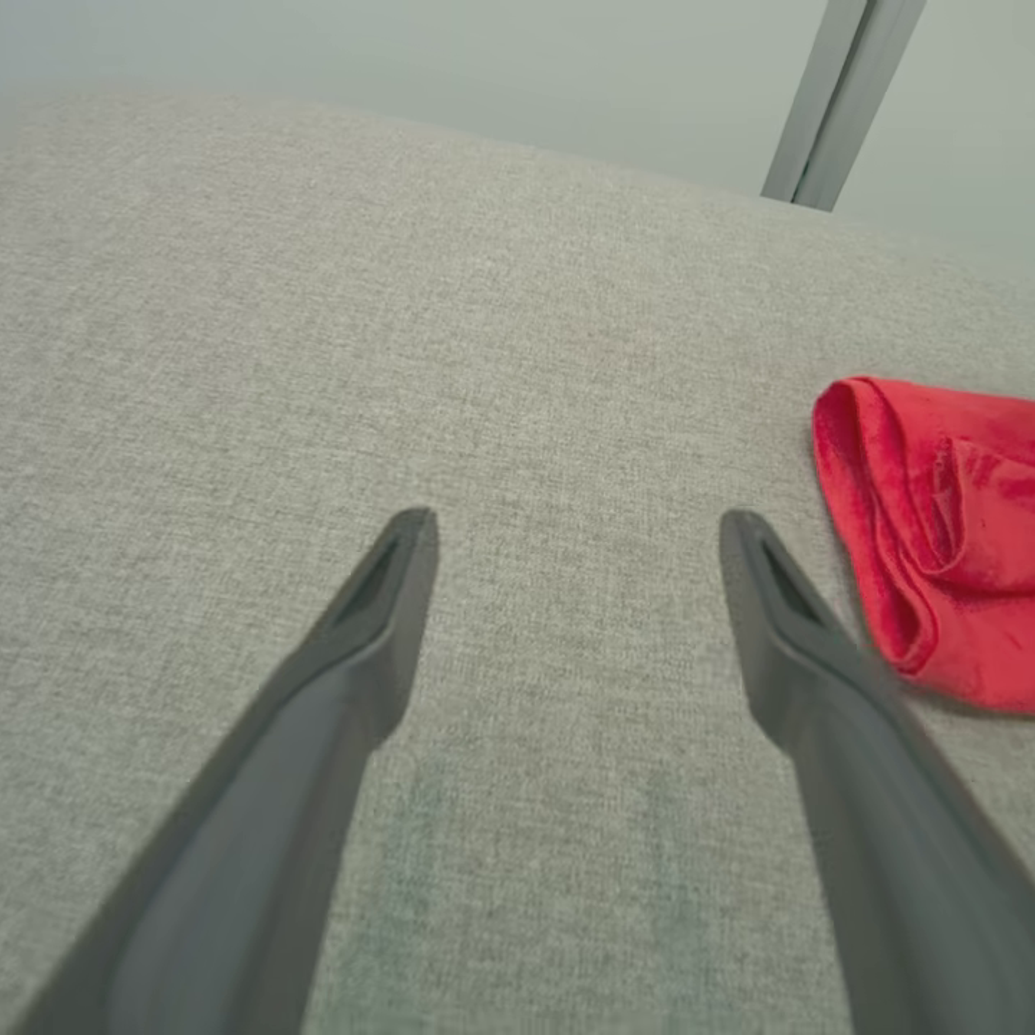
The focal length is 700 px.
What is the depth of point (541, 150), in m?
0.38
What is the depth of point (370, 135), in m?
0.36
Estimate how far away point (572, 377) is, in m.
0.23
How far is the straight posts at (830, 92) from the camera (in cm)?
64.8
